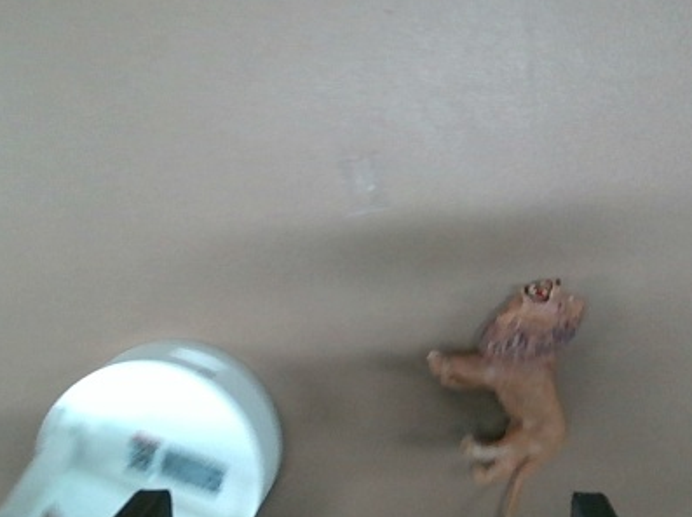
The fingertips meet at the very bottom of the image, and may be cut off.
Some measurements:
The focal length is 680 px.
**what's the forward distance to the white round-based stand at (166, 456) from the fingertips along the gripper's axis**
About 7.1 inches along the axis.

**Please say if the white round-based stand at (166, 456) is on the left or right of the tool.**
I'm going with left.

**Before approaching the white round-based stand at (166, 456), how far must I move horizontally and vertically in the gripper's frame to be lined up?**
Shift 4.7 inches left and 2.4 inches down.

